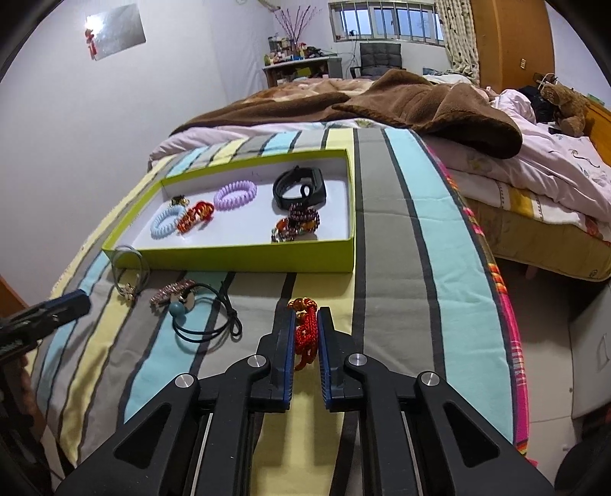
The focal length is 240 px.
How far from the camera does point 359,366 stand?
70mm

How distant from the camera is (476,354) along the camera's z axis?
10.6 cm

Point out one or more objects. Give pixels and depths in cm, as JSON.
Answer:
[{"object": "green tray", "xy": [244, 260], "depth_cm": 17.4}]

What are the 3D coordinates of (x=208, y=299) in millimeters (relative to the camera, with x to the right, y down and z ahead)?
(-75, 34, 174)

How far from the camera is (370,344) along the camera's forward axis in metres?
0.131

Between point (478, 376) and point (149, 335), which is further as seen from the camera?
point (149, 335)

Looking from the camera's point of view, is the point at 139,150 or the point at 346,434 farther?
the point at 139,150

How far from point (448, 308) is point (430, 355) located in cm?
3.6

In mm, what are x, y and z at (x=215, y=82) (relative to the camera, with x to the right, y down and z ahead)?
(-724, -1436, 1447)

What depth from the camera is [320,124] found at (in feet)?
1.722

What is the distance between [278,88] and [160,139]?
848 mm

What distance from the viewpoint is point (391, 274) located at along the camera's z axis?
16.3 centimetres

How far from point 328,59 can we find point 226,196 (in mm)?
2392

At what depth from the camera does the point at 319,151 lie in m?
0.252

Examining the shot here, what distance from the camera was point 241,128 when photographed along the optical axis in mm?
601

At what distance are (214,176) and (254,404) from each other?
294mm

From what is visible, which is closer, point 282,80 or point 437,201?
point 437,201

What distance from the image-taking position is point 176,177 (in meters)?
0.296
